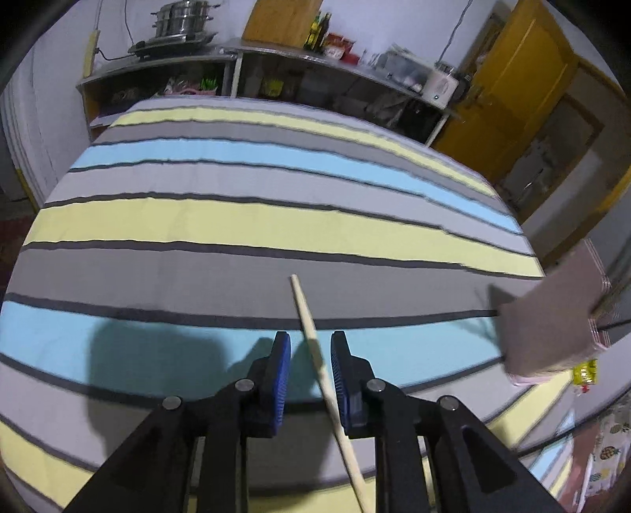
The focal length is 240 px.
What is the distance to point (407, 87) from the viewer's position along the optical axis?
2.819 ft

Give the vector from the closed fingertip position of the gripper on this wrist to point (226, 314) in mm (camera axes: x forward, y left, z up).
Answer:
(7, 51, 12)

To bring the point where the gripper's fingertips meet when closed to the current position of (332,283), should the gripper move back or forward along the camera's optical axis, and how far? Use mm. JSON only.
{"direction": "forward", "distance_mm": 40}

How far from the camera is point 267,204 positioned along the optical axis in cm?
19.2

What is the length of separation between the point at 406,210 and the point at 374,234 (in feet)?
0.232

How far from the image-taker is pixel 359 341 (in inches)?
6.04

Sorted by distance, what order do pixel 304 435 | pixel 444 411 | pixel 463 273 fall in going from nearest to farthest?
1. pixel 444 411
2. pixel 304 435
3. pixel 463 273

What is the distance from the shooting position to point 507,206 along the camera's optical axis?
2.496 metres

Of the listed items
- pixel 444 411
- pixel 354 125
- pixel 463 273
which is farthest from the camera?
pixel 354 125

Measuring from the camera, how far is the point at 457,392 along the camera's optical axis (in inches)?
5.96

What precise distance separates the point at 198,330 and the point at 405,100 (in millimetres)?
1571

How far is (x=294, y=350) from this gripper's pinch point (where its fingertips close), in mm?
17

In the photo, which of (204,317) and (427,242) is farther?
(427,242)

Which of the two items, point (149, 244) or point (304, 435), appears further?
point (149, 244)

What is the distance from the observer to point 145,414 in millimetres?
93

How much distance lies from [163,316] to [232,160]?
16.3 centimetres

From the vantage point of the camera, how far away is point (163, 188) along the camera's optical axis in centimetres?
17.0

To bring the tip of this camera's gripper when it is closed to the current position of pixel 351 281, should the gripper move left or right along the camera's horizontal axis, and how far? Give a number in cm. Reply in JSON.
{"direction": "right", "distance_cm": 2.8}

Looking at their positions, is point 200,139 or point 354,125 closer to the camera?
point 200,139

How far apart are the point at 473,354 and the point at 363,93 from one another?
1.423 meters

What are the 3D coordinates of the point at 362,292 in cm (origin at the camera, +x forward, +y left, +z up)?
(17.4, -3.6, -1.2)

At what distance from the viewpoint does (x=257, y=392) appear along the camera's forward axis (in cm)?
7.7

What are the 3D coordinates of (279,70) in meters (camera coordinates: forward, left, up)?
(0.898, 0.168, 1.047)

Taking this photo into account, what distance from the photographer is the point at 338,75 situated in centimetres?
96.8

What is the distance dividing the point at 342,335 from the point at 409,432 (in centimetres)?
6.4

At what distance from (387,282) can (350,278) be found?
0.105ft

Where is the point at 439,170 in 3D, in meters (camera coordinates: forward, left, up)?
(0.356, -0.222, 0.186)
